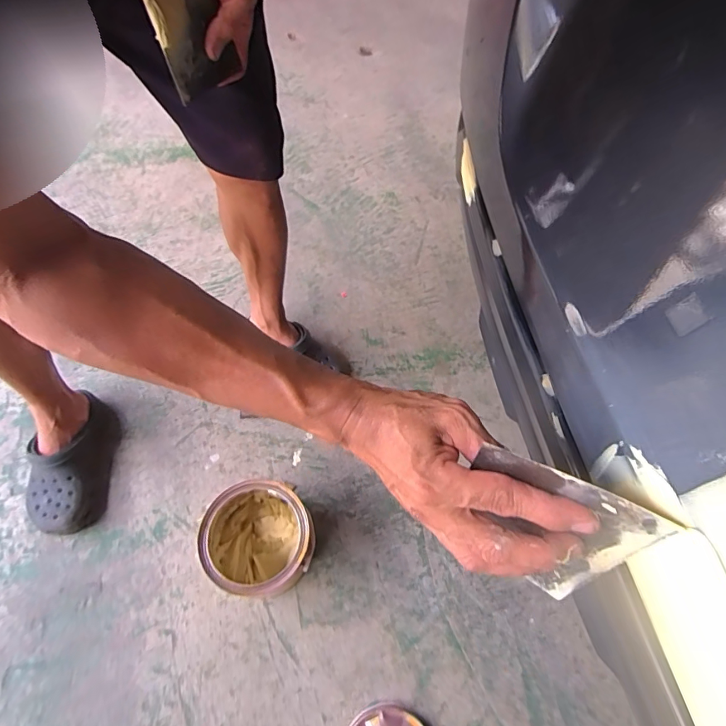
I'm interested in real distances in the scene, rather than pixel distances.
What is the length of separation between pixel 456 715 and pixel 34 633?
687mm

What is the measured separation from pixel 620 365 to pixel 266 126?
0.500 metres

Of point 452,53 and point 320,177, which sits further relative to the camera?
point 452,53

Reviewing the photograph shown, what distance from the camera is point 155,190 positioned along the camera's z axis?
46.20 inches

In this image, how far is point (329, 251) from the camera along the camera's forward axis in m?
1.117

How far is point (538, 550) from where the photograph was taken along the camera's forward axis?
250mm

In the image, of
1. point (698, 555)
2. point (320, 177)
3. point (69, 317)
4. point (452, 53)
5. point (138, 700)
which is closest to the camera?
point (698, 555)

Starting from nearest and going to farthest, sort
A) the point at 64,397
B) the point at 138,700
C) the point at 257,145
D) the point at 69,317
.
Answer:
the point at 69,317
the point at 257,145
the point at 138,700
the point at 64,397

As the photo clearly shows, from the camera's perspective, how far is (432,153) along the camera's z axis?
1.339 meters

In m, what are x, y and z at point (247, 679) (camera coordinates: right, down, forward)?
(-0.182, 0.497, 0.674)

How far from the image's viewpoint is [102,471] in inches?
31.64

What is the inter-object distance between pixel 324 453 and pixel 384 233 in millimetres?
621

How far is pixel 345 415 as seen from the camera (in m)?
0.301

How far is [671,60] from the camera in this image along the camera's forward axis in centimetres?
21.8

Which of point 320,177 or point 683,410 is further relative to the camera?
point 320,177

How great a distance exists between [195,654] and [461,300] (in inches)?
34.81

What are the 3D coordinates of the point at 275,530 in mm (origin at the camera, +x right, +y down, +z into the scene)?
(-148, 283, 728)

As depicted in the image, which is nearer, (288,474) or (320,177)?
(288,474)

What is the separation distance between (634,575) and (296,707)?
2.106ft

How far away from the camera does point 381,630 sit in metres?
0.721

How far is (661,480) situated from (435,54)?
1.925 metres

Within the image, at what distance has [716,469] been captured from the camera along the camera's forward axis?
198 mm

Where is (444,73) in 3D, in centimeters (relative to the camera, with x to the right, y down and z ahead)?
(30.4, -108.4, 160.5)
